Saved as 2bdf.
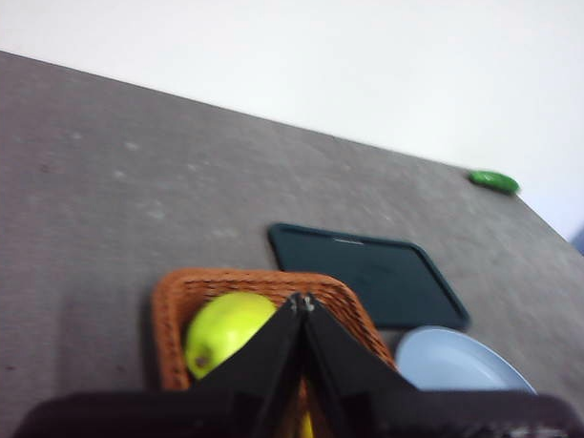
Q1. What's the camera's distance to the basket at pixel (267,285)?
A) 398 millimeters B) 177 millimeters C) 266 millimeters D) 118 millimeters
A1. A

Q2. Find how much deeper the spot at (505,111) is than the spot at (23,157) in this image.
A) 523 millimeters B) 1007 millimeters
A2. A

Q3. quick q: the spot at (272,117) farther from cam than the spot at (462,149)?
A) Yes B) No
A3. B

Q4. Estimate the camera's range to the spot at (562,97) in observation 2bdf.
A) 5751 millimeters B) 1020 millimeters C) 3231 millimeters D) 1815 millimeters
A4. B

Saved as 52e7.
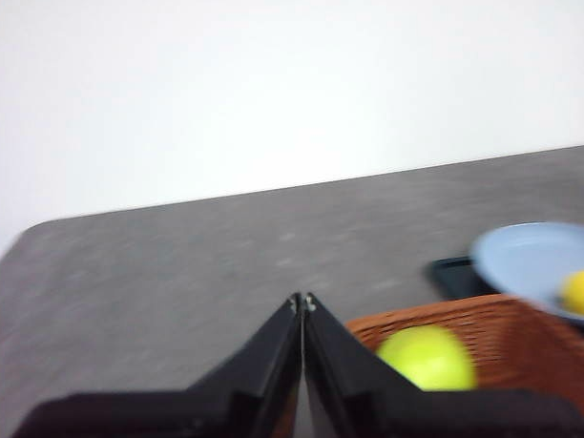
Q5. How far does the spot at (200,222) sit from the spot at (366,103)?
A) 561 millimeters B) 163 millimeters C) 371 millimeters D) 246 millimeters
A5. C

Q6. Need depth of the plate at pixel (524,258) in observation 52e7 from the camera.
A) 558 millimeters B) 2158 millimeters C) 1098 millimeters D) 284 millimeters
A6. A

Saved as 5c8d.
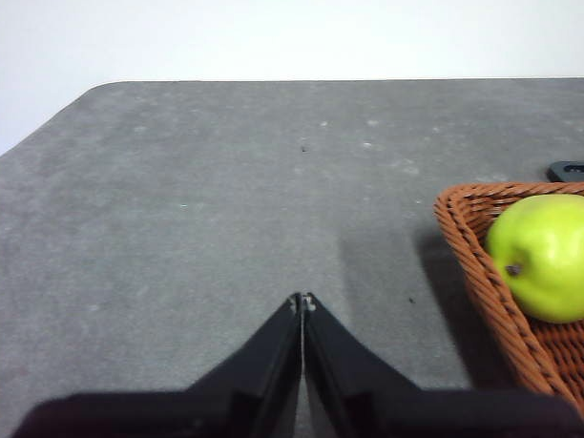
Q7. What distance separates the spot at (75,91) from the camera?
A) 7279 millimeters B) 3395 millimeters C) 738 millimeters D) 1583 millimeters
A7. C

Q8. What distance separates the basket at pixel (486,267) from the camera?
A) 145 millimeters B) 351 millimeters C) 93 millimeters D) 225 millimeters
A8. D

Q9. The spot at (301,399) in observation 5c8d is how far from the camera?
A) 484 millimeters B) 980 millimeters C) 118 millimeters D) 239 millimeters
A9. D

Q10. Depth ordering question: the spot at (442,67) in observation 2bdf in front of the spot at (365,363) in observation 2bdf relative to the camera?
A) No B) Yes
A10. A

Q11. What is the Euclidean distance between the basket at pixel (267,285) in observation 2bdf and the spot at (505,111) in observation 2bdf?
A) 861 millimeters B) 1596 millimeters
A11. A

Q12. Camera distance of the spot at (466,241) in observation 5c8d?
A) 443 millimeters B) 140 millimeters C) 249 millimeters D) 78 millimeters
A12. C

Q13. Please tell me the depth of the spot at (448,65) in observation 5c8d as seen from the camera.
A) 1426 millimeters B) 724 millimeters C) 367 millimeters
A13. B

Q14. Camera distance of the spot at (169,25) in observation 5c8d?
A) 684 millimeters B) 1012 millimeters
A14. A

